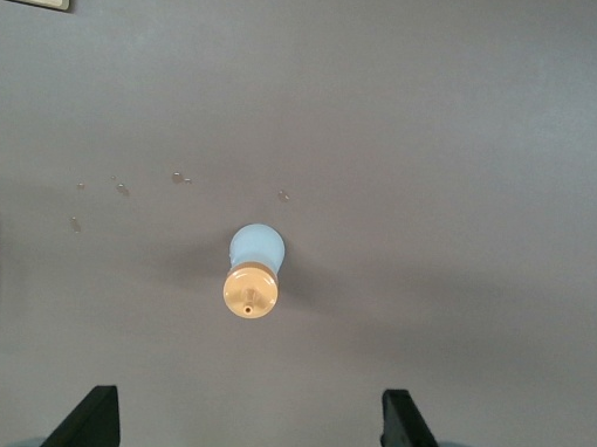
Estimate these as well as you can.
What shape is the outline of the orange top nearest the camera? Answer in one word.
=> Round
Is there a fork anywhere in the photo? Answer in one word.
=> No
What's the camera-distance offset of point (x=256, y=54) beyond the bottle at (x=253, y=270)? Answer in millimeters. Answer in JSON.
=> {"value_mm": 111}
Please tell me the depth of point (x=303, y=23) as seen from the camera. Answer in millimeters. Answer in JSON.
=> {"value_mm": 538}
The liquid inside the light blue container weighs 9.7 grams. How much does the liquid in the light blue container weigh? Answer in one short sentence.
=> The liquid weighs 9.7 grams.
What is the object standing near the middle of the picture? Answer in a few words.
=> A small squeeze bottle
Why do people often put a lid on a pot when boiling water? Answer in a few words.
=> To heat it faster
